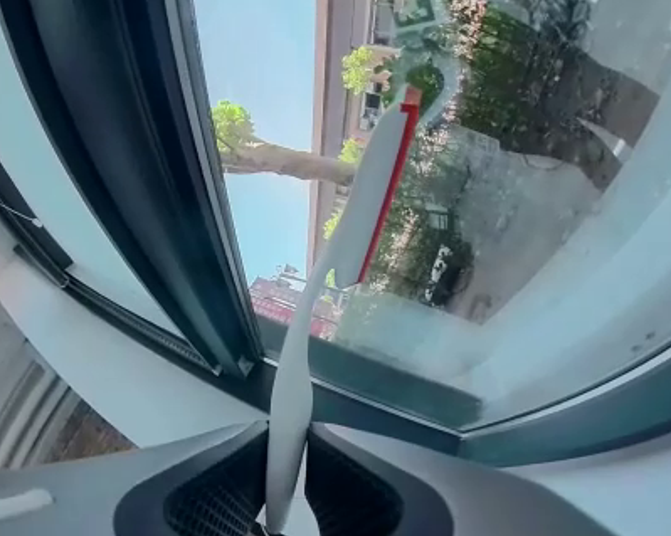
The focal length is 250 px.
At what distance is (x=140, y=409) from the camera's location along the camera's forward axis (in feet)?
1.64

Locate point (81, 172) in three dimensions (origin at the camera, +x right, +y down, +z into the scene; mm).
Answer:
(-232, -102, 165)

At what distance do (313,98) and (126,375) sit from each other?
0.82 metres

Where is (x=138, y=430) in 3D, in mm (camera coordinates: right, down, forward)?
(-517, 429, 464)

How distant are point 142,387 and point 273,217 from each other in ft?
2.15

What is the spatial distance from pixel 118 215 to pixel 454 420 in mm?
777

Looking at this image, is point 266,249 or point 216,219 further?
point 266,249

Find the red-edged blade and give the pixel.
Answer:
[384,183]

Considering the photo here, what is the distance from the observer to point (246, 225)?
1.093 feet

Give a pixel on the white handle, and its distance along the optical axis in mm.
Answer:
[295,385], 94 mm

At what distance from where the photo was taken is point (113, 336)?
2.008ft

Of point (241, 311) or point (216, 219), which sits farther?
point (241, 311)

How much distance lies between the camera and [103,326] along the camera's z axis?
2.050ft

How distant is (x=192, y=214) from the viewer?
0.27 meters

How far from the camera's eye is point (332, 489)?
0.235 feet

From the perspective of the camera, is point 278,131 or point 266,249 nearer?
point 278,131

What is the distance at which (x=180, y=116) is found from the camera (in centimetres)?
19.1

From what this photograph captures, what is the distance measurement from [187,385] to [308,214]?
599mm

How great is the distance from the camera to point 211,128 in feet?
0.75
